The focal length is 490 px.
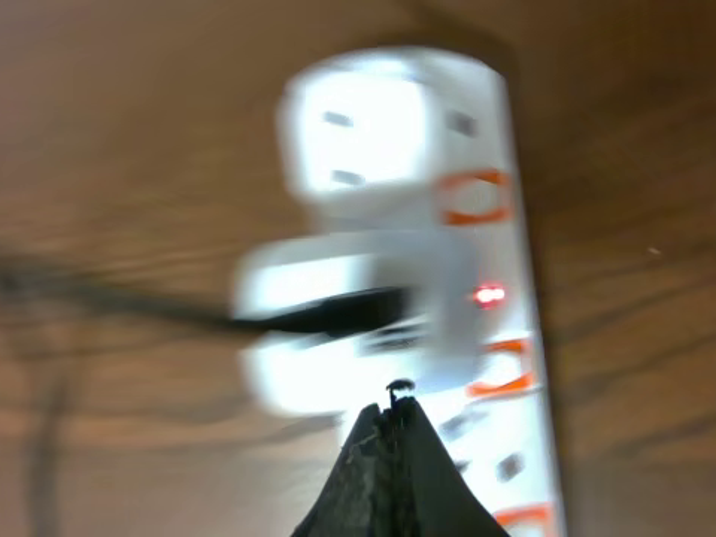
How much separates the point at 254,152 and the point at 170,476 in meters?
0.155

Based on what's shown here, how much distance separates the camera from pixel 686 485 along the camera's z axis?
16.5cm

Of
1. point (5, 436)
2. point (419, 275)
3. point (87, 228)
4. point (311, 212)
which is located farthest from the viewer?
point (5, 436)

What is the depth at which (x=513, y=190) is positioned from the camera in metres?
0.162

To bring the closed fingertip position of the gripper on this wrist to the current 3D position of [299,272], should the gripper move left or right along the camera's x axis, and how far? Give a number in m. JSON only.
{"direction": "left", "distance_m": 0.020}

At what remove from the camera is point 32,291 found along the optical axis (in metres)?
0.250

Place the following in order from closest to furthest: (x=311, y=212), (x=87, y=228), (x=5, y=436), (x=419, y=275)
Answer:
(x=419, y=275)
(x=311, y=212)
(x=87, y=228)
(x=5, y=436)

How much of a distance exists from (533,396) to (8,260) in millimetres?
261

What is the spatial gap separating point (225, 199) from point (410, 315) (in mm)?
118

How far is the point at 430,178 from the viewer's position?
160 millimetres

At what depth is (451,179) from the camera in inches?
6.30

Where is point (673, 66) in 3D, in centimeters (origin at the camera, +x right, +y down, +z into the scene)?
(10.8, -6.9, 16.0)

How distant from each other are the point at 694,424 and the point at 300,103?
178 mm

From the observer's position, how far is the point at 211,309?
21.9 centimetres

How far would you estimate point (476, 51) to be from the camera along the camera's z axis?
0.180 m

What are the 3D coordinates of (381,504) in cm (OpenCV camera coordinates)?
(0.3, 3.1, 6.3)

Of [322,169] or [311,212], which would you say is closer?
[322,169]

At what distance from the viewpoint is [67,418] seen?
9.70 inches

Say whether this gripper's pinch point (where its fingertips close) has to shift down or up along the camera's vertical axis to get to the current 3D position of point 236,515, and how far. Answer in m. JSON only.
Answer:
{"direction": "down", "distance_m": 0.077}

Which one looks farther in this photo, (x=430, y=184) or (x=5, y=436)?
(x=5, y=436)

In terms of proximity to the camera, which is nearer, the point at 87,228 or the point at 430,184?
the point at 430,184

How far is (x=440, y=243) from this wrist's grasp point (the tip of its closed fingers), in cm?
6.2

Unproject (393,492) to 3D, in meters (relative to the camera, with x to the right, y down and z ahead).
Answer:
(0.005, 0.030, 0.065)

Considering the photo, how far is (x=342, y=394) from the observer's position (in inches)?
5.53

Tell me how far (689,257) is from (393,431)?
140 mm

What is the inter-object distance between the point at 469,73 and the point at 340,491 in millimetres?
140

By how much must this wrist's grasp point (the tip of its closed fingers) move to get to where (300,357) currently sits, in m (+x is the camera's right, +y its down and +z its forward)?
(-0.019, -0.009, 0.047)
